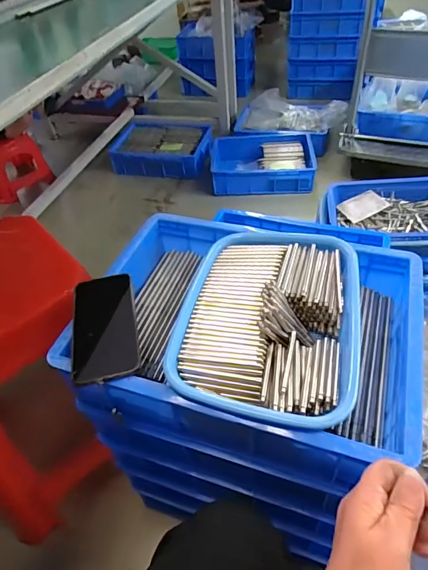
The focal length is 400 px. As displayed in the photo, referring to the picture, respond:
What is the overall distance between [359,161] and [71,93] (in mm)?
1404

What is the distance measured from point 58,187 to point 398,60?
127.8 cm

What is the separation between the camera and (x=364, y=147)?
1497mm

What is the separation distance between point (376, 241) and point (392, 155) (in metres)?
0.767

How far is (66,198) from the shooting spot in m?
1.794

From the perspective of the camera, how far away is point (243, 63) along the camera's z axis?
2.146 m

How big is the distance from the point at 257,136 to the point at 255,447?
148.5 centimetres

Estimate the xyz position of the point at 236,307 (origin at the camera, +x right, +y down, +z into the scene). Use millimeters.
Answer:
(29, 29, 519)

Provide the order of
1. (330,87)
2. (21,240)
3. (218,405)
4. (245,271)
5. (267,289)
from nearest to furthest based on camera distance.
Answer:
(218,405), (267,289), (245,271), (21,240), (330,87)

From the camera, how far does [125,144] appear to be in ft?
5.860

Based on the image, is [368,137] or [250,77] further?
[250,77]

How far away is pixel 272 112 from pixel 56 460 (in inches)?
63.12

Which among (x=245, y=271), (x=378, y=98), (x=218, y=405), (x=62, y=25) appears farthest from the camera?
(x=378, y=98)

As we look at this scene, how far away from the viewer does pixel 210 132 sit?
5.987 feet

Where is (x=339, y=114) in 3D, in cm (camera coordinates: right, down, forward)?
(53.0, -72.3, 170.4)

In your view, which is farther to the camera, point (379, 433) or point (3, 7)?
point (3, 7)

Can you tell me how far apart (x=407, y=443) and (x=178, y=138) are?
1.691 metres

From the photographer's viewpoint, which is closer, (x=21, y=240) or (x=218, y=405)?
(x=218, y=405)

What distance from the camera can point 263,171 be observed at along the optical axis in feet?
5.179

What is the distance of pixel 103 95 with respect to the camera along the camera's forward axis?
196.1 cm

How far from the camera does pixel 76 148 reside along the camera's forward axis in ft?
7.245

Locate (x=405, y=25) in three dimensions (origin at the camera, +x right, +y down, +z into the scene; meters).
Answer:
(1.106, -1.503, 2.330)

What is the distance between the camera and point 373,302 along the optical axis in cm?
56.8
